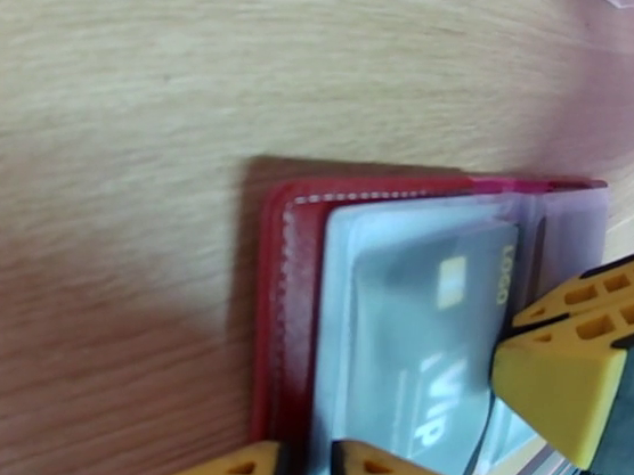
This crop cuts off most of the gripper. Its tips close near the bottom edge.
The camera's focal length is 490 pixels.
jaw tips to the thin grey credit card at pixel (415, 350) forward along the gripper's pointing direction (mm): 19
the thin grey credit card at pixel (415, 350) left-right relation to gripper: right
